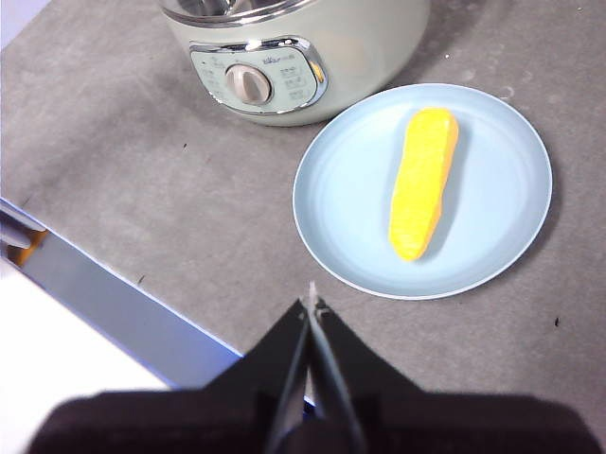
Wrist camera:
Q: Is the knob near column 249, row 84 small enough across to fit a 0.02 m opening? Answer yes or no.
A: no
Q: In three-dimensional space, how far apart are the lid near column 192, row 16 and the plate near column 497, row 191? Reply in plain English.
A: About 0.280 m, straight-line.
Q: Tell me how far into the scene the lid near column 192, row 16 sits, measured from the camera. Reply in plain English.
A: I'd say 0.342 m.
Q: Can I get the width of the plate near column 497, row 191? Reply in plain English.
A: My estimate is 0.199 m.
